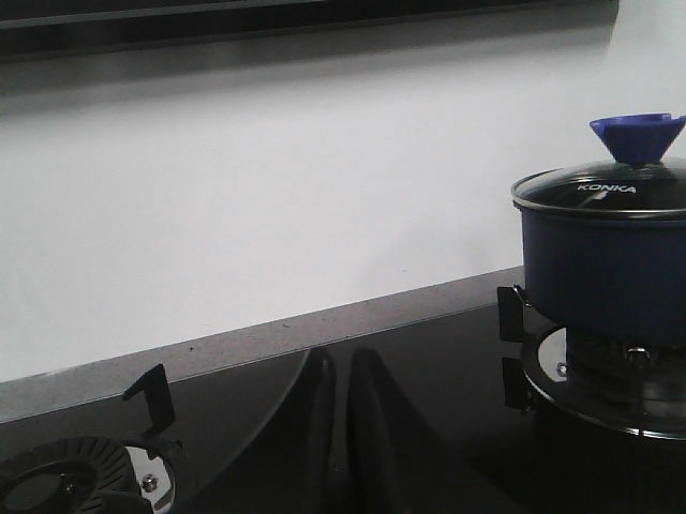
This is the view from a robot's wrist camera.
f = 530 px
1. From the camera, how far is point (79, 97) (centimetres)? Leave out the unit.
49.5
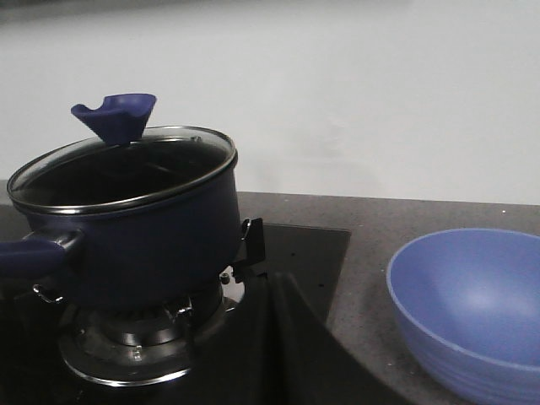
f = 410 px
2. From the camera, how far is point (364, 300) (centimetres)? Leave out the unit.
38.5
